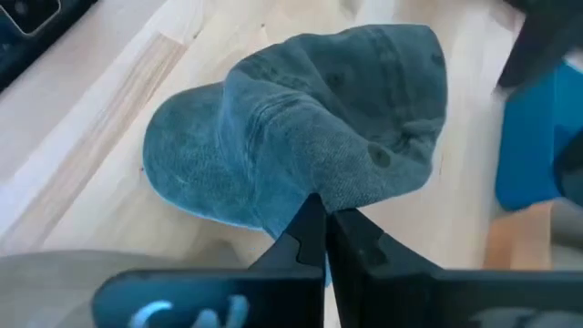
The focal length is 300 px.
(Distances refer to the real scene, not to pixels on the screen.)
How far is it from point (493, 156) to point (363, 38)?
1.044 ft

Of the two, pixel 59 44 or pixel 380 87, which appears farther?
pixel 59 44

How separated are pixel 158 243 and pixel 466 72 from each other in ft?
1.389

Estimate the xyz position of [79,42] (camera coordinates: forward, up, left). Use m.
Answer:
(0.249, 0.104, 0.180)

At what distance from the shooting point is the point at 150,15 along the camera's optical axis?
276 millimetres

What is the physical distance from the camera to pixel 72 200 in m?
0.216

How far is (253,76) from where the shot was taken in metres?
0.139

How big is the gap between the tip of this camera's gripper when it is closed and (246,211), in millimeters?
49

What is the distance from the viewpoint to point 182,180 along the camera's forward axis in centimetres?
16.4

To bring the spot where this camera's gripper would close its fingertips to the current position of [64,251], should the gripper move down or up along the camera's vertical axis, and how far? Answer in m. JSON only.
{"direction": "down", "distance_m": 0.043}

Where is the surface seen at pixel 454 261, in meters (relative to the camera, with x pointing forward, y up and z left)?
(0.300, -0.101, -0.168)

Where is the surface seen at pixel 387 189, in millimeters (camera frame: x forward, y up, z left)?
(107, -9, -35)

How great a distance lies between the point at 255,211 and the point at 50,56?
23.4cm

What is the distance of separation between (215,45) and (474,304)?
0.304 m

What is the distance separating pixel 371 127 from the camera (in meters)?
0.135

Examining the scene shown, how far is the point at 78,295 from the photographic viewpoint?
20.1cm

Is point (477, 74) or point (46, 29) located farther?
point (477, 74)

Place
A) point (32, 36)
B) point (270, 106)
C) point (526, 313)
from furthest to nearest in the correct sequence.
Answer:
point (32, 36) → point (270, 106) → point (526, 313)

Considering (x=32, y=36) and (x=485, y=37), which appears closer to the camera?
(x=32, y=36)

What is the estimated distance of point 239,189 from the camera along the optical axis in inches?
5.71

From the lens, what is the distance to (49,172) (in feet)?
0.713

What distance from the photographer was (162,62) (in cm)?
26.8

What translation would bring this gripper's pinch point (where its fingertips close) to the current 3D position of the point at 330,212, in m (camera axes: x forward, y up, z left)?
(-0.020, 0.004, -0.001)

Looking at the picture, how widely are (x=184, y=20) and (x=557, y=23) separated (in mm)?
283

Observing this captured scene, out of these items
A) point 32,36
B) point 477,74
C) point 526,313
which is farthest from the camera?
point 477,74

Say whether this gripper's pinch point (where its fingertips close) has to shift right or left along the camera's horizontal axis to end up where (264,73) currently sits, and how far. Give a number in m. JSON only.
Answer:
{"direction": "left", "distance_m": 0.023}

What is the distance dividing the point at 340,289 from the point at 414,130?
81 millimetres
